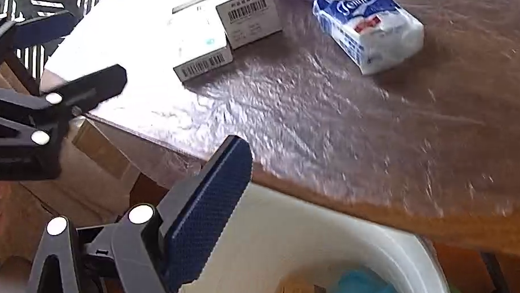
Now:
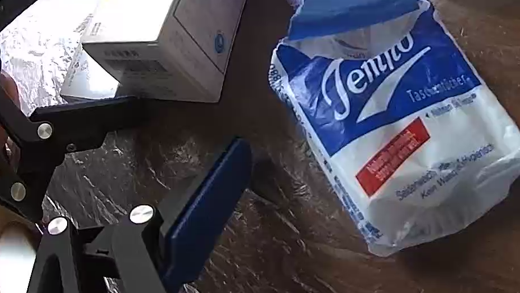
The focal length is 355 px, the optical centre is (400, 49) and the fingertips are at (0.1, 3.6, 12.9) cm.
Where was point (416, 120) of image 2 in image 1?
[375, 16]
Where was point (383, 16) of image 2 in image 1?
out of view
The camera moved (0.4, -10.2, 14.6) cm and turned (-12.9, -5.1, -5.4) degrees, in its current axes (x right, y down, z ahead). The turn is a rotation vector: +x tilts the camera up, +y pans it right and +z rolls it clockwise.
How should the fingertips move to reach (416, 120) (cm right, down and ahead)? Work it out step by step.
Same point in image 1: (375, 16)
Lens distortion: small
Without the rotation = (375, 16) rotated by (12.9, 5.1, 5.4) degrees = (414, -68)
Parallax in y = -68 - 120 = -188 px
Pixels from centre = -68 - 49 = -117 px
Depth = (focal length * move down - pixels from centre * move ahead) / parallax = (355 * (-10.2) - (-117) * 14.6) / (-188) = (-3621 - (-1708.2)) / (-188) = -1912.8 / (-188) = 10.2 cm
Right of the camera = (x - centre x) * depth / focal length = (416 - 400) * 10.2 / 355 = 0.5 cm
Down from the camera = (y - centre y) * depth / focal length = (120 - 49) * 10.2 / 355 = 2.0 cm
Offset = (right, down, depth) - fingertips = (0.5, 2.0, 10.2) - (0.1, 3.6, 12.9) = (0.4, -1.6, -2.7) cm
Between the fingers? no
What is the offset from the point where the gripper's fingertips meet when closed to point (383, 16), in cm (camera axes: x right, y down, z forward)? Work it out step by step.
Same point in image 1: out of view, so can't triangulate
Depth by eye ≈ 11.3 cm
Right of the camera = (x - centre x) * depth / focal length = (383 - 400) * 11.3 / 355 = -0.5 cm
Down from the camera = (y - centre y) * depth / focal length = (16 - 49) * 11.3 / 355 = -1.1 cm
Offset = (right, down, depth) - fingertips = (-0.5, -1.1, 11.3) - (0.1, 3.6, 12.9) = (-0.6, -4.7, -1.6) cm
Between the fingers? no
